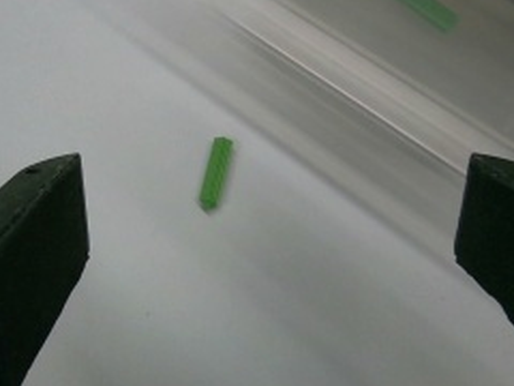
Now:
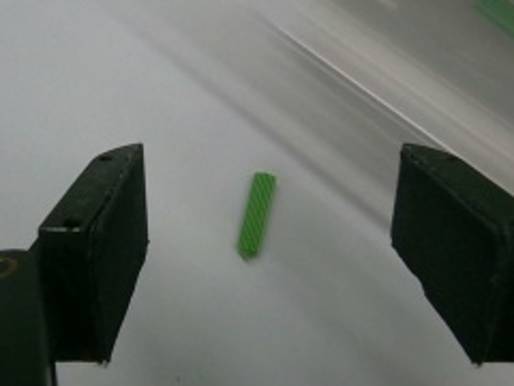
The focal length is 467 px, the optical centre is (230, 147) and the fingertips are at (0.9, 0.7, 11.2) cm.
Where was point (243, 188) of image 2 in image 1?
[205, 151]
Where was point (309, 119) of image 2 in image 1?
[262, 94]
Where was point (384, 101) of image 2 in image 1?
[326, 79]
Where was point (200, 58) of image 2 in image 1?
[167, 48]
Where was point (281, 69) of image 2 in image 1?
[237, 54]
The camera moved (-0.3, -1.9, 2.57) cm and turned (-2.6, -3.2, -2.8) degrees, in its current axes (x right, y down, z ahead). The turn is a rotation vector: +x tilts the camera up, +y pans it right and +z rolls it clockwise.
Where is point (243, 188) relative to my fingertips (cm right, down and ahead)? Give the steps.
Same point in image 1: (205, 151)
Lens distortion: small
With the camera's turn undone = (205, 151) rotated by (2.6, 3.2, 2.8) degrees = (231, 129)
Parallax in y = 129 - 188 = -59 px
Pixels from centre = 129 - 147 = -18 px
Depth = (focal length · move down - pixels from centre · move ahead) / parallax = (467 · (-1.9) - (-18) · 2.57) / (-59) = (-887.3 - (-46.26)) / (-59) = -841.04 / (-59) = 14.3 cm
Right of the camera = (x - centre x) · depth / focal length = (243 - 230) · 14.3 / 467 = 0.4 cm
Down from the camera = (y - centre y) · depth / focal length = (188 - 147) · 14.3 / 467 = 1.3 cm
From the fingertips = (right, down, depth) - fingertips = (0.4, 1.3, 14.3) - (0.9, 0.7, 11.2) = (-0.5, 0.6, 3.1) cm
Between the fingers? no
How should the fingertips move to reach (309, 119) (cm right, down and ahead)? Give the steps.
Same point in image 1: (262, 94)
Lens distortion: small
With the camera's turn undone = (262, 94) rotated by (2.6, 3.2, 2.8) degrees = (292, 74)
Parallax in y = 74 - 119 = -45 px
Pixels from centre = 74 - 147 = -73 px
Depth = (focal length · move down - pixels from centre · move ahead) / parallax = (467 · (-1.9) - (-73) · 2.57) / (-45) = (-887.3 - (-187.61)) / (-45) = -699.69 / (-45) = 15.5 cm
Right of the camera = (x - centre x) · depth / focal length = (309 - 230) · 15.5 / 467 = 2.6 cm
Down from the camera = (y - centre y) · depth / focal length = (119 - 147) · 15.5 / 467 = -0.9 cm
From the fingertips = (right, down, depth) - fingertips = (2.6, -0.9, 15.5) - (0.9, 0.7, 11.2) = (1.7, -1.6, 4.3) cm
Between the fingers? no
